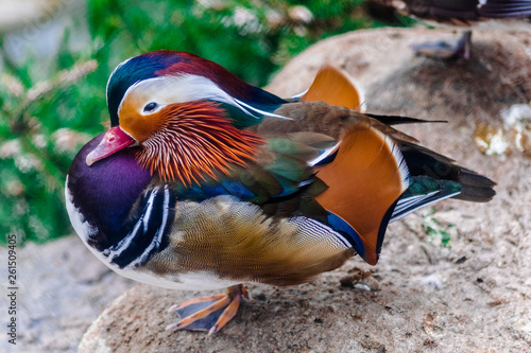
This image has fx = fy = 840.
The camera is separated from the male mandarin duck @ x=244, y=181 by 24.6 in.
Taking depth into account, the spot at pixel x=119, y=89 and the male mandarin duck @ x=244, y=181 are 4.5 in apart.
From the lens, the spot at pixel x=119, y=89 is about 24.1 in away.
Measured from the camera, the spot at pixel x=301, y=271 is 26.0 in away.
